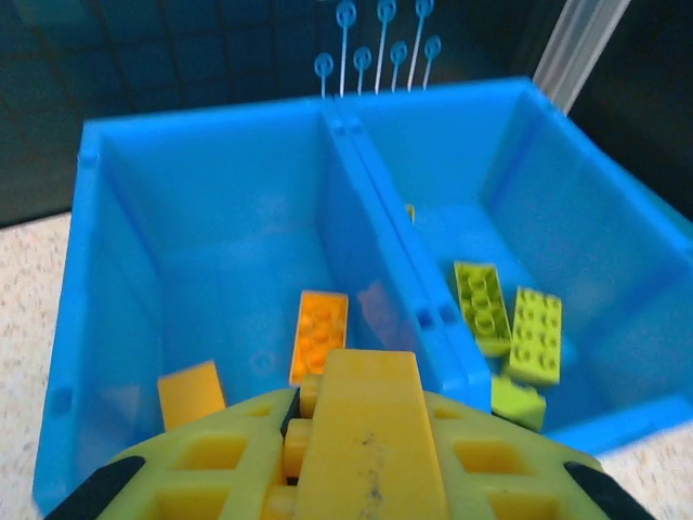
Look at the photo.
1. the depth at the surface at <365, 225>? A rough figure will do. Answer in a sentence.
The surface at <365, 225> has a depth from the camera of 23 centimetres.
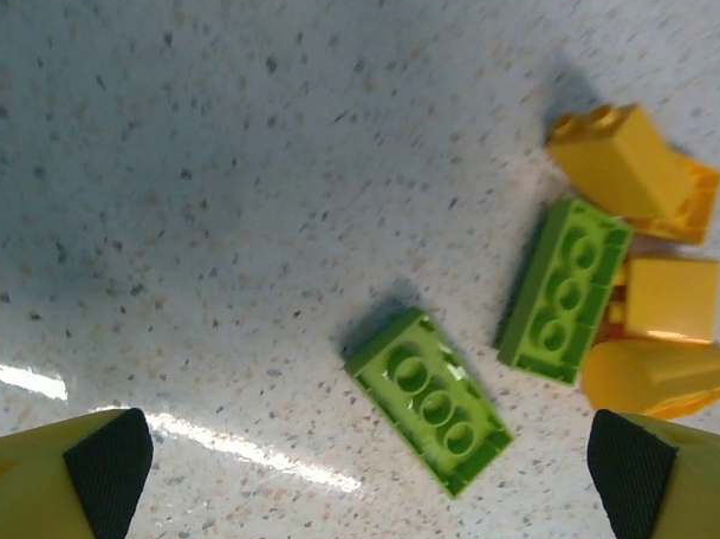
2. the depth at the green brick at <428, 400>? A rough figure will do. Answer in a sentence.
The green brick at <428, 400> has a depth from the camera of 16 centimetres.
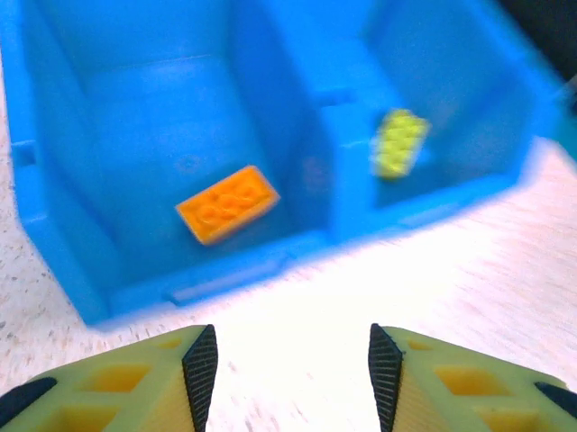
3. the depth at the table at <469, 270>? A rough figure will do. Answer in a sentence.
The table at <469, 270> has a depth from the camera of 29 centimetres.
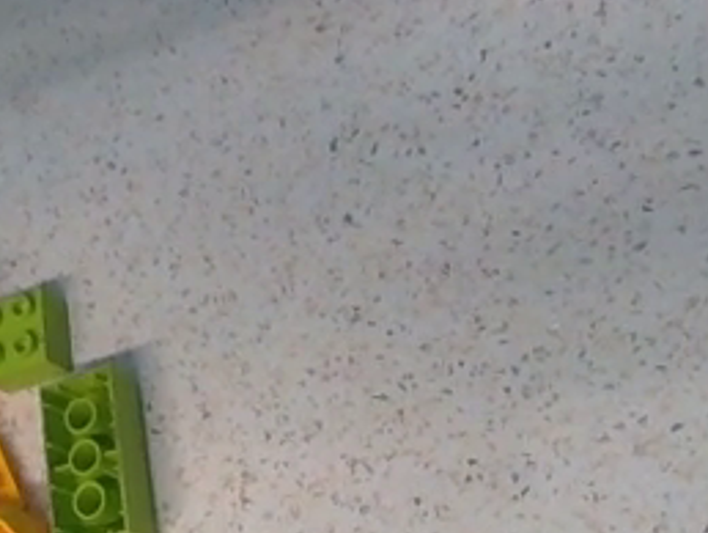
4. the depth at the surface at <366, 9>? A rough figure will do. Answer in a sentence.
The surface at <366, 9> has a depth from the camera of 43 centimetres.
